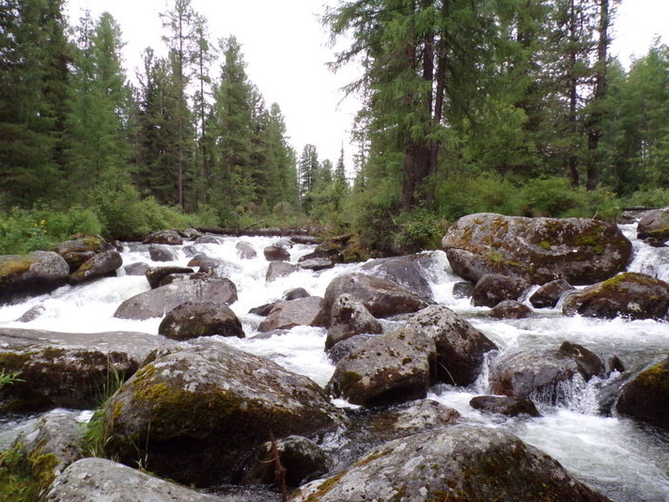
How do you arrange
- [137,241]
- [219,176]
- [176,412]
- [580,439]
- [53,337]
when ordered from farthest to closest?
1. [219,176]
2. [137,241]
3. [53,337]
4. [580,439]
5. [176,412]

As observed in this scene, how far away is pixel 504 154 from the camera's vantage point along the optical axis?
2050 cm

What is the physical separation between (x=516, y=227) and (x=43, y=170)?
20677mm

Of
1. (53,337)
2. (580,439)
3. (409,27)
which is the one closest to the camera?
(580,439)

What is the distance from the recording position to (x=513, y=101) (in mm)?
20673

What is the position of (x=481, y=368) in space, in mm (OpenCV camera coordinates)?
(2227, 1772, 6000)

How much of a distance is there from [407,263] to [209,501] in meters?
10.5

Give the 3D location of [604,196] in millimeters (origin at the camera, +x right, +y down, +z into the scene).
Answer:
(10964, -2194, 16080)

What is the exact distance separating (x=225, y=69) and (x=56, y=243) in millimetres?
25822

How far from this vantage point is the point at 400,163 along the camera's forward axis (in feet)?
53.4

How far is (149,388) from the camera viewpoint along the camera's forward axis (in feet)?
10.9

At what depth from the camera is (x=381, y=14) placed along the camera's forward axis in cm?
1552

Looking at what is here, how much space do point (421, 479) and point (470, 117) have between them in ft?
53.1

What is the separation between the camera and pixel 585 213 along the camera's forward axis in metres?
15.1

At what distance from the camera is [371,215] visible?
15.8m

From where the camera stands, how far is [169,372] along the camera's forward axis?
345 cm

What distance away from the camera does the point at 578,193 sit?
52.1 ft

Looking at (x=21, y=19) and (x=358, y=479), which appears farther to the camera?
(x=21, y=19)

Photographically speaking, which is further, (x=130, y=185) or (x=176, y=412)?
(x=130, y=185)

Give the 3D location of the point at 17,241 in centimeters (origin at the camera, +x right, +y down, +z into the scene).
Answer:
(-1055, -33, 1318)

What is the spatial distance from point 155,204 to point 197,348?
23260mm

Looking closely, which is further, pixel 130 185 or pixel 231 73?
pixel 231 73

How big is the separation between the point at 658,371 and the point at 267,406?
436 cm
